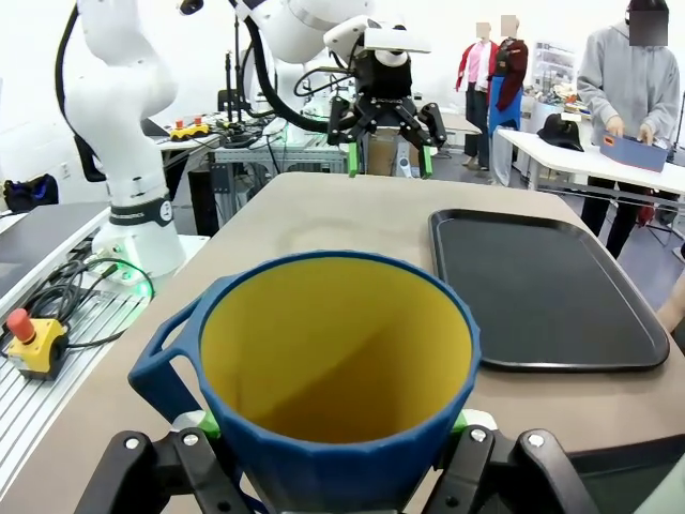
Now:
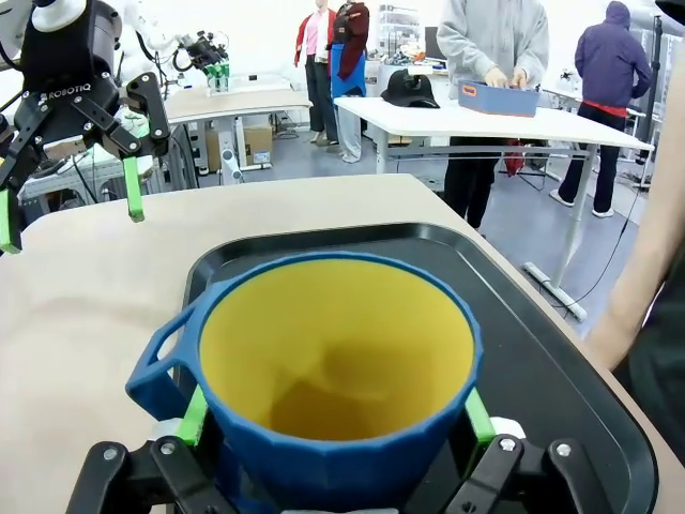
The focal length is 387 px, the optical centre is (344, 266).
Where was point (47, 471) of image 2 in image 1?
hidden
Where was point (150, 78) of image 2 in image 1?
[435, 106]
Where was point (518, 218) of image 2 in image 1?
[640, 268]
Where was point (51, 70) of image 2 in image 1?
[384, 87]
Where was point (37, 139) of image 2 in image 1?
[373, 122]
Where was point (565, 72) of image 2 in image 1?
out of view
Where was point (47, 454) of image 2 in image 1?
hidden
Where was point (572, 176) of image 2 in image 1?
out of view
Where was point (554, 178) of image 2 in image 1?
[680, 236]
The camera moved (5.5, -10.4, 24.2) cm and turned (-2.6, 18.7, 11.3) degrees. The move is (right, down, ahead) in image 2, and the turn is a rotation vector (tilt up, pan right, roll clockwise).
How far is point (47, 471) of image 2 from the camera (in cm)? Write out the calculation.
Same point in image 1: hidden, so can't triangulate
Estimated depth ≈ 15.7 cm
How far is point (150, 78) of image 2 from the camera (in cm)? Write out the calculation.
Same point in image 1: (435, 106)
Lens distortion: too large to triangulate
Estimated depth ≈ 22.1 cm
